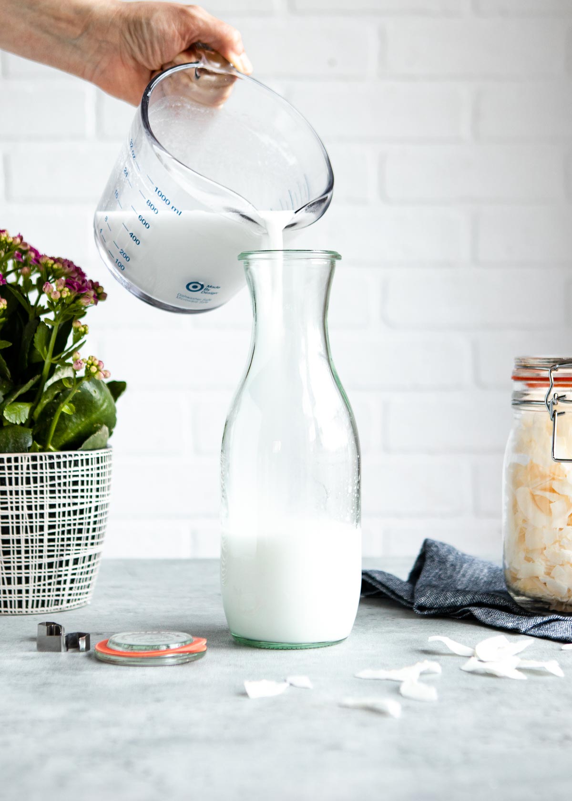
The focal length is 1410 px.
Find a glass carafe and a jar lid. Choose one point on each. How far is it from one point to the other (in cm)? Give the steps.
Glass carafe: pixel (291, 468), depth ≈ 84.5 cm
Jar lid: pixel (150, 648), depth ≈ 84.1 cm
Gap in the image plane ≈ 13.6 cm
Depth gap = 84.5 - 84.1 = 0.4 cm
Total distance = √(gap in the image plane² + depth gap²) = √(13.6² + 0.4²) = 13.6 cm
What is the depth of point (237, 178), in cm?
99.1
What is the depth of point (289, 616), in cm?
85.4
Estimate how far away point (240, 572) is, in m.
0.86
